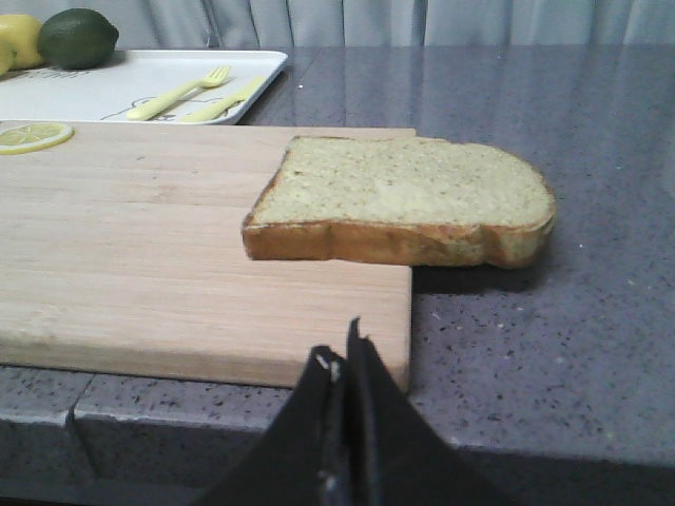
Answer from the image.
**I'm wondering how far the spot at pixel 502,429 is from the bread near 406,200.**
about 11.4 cm

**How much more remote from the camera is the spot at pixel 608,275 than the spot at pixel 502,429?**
about 7.3 cm

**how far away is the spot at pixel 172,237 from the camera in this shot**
about 26.1 cm

